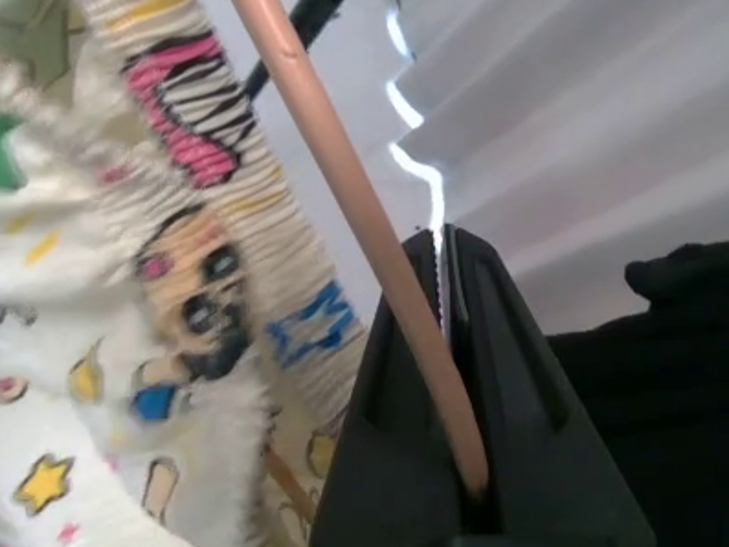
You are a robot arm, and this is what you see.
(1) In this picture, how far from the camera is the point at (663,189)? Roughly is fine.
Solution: The point at (663,189) lies at roughly 105 centimeters from the camera.
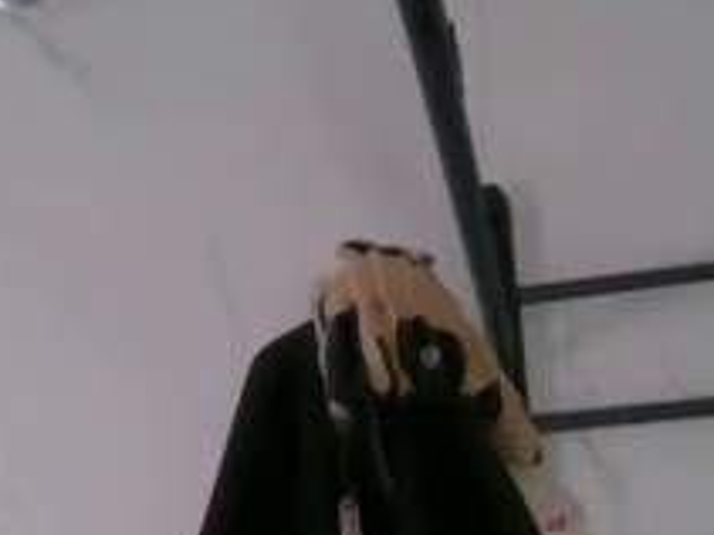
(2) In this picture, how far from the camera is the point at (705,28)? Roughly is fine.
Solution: The point at (705,28) lies at roughly 130 centimeters from the camera.
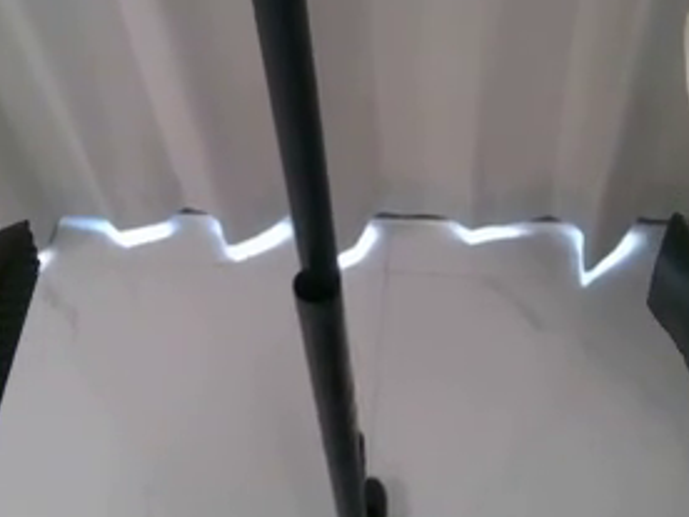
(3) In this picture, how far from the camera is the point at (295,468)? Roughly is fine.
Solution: The point at (295,468) lies at roughly 116 centimeters from the camera.
